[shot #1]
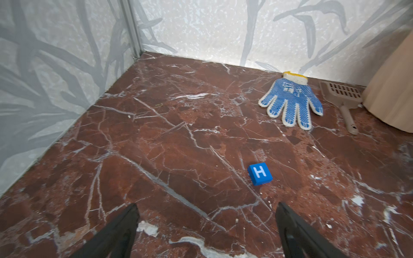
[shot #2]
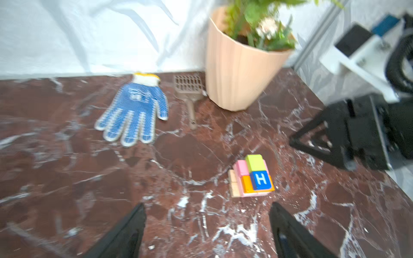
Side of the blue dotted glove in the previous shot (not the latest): right.
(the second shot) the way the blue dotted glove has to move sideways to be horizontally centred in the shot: right.
